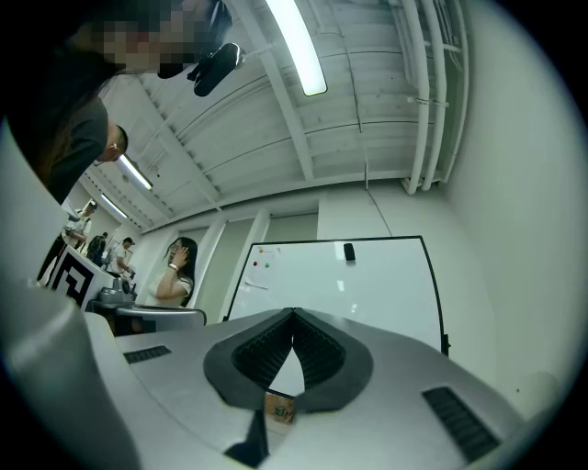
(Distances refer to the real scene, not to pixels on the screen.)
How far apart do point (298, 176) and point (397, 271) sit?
163.3 cm

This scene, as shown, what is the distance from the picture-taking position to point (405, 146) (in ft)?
3.851

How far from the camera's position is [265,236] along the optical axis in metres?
1.880

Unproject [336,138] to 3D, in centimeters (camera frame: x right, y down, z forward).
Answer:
(47.7, -113.4, 131.6)

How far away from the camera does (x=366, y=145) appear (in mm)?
1306

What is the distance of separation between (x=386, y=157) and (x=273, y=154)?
1398 millimetres

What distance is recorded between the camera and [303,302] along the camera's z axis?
0.715m

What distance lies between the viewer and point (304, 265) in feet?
2.773

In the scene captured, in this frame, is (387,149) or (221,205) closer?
(387,149)

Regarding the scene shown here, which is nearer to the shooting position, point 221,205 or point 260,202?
point 260,202

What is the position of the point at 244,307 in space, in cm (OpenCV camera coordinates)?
(-30.9, 42.6, 80.1)

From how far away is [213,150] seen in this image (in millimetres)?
1583

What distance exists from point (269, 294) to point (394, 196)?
5.310 feet

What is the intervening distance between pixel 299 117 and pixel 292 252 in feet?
4.466

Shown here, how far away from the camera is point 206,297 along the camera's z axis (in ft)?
5.218

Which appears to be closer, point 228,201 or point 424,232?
point 424,232

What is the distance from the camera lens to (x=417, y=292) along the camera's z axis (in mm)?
545

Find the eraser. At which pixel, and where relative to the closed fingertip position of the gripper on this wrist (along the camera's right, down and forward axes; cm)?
[349, 252], offset (32.6, 2.4, 65.9)
